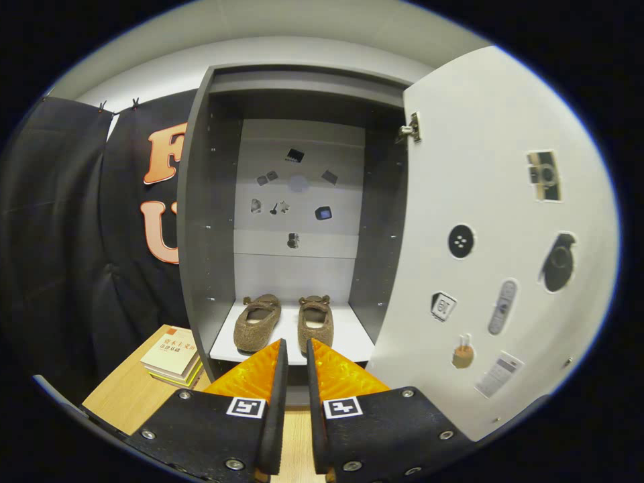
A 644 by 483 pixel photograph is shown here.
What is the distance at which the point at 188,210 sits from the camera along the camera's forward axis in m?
0.264

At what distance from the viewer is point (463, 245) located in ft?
0.633

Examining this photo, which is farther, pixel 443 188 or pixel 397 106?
pixel 397 106

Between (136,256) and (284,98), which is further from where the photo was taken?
(136,256)

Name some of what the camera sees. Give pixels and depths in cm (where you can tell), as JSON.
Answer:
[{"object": "black cloth wall", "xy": [62, 222]}, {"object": "white cabinet door", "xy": [500, 115]}, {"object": "metal hinge", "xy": [410, 129], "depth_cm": 28.0}, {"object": "tall dark grey shoe cabinet", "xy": [198, 200], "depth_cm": 29.4}, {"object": "pale back panel", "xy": [298, 200], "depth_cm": 55.5}]

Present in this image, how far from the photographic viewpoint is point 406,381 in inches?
9.04

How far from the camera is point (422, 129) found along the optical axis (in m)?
0.251

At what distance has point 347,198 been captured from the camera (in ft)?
1.878

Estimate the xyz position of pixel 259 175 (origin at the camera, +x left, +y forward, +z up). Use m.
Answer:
(0.156, 0.529, 0.198)

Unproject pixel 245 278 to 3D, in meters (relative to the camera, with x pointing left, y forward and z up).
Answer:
(0.207, 0.562, -0.116)

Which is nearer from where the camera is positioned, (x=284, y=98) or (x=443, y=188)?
(x=443, y=188)

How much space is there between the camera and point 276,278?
1.887 ft

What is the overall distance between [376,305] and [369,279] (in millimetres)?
75

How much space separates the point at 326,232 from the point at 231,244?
0.806 ft

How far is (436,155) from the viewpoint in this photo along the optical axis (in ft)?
0.763

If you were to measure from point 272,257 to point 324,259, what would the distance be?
13.7 cm

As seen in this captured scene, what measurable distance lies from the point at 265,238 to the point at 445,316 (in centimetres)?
46.0

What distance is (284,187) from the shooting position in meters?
0.545
